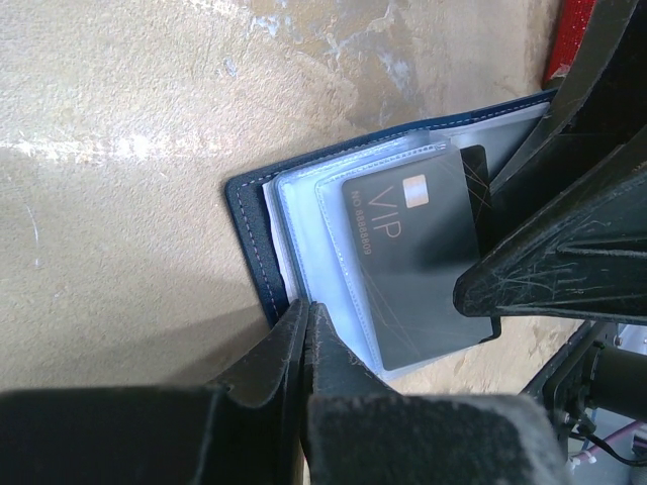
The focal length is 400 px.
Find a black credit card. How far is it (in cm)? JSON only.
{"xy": [414, 211], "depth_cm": 14.5}
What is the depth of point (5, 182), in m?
0.092
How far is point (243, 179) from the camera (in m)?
0.131
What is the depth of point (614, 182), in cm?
11.0
